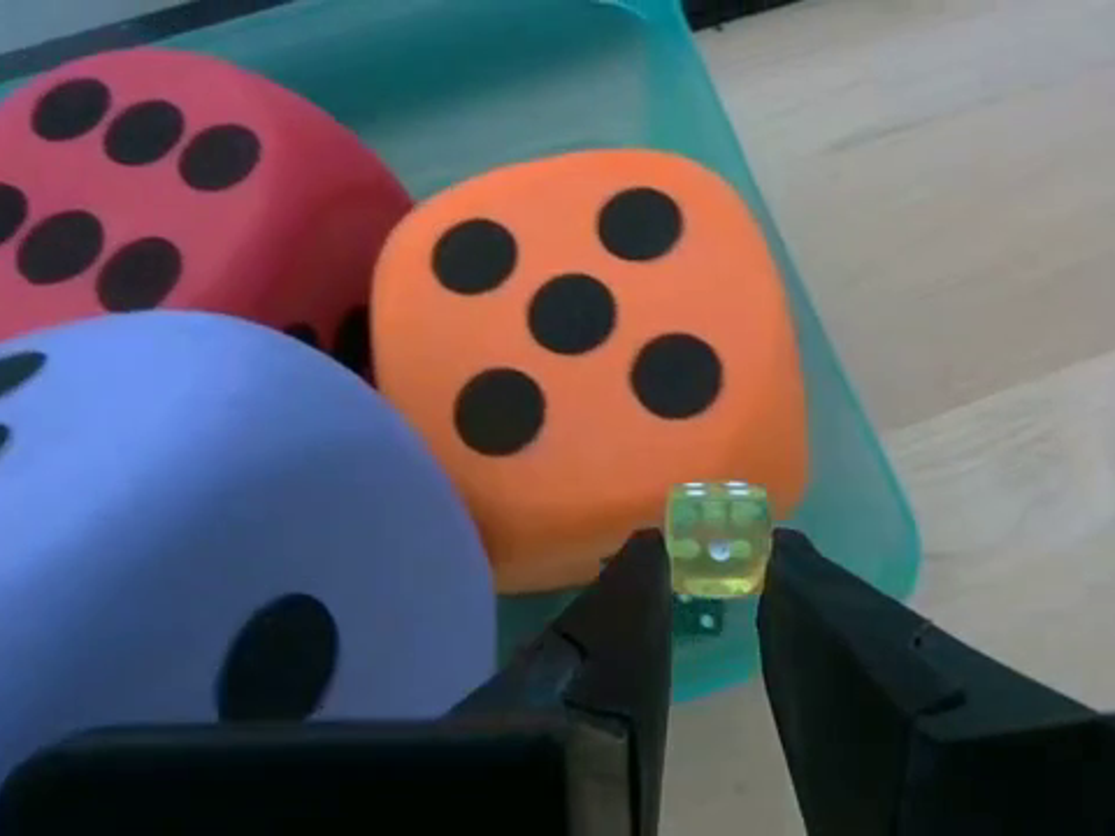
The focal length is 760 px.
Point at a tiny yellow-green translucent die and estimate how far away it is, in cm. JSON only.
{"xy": [716, 532], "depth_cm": 10.4}
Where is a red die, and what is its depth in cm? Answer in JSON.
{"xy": [103, 198], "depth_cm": 14.6}
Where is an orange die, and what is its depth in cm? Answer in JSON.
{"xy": [588, 337], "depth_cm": 13.8}
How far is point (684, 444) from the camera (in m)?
0.133
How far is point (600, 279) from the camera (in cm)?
14.2
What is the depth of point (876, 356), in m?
0.227
